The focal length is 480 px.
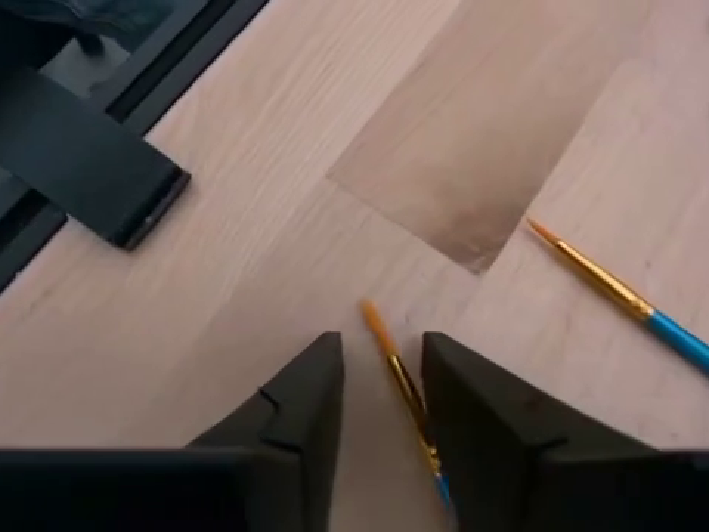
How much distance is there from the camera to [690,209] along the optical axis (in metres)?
0.103

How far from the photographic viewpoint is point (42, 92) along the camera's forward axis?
3.59 inches

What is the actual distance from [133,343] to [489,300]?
0.067 m

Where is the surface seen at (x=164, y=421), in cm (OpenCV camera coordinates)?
(-3.4, 2.8, 8.4)

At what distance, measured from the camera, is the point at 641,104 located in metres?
0.108

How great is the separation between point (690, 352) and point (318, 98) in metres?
0.088

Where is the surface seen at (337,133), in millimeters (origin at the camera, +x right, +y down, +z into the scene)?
(-4, -27, 97)

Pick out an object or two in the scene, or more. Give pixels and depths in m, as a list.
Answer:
- thin brush (398, 379): 0.089 m

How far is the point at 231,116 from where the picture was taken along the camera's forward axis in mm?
96

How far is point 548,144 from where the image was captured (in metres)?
0.104

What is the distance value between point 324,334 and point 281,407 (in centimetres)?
2.9

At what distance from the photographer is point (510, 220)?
0.098 metres

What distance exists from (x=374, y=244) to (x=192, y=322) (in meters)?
0.037

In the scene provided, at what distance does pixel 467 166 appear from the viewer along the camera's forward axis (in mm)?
97

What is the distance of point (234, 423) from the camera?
64 millimetres

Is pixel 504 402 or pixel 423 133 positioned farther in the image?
pixel 423 133

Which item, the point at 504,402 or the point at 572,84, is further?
the point at 572,84
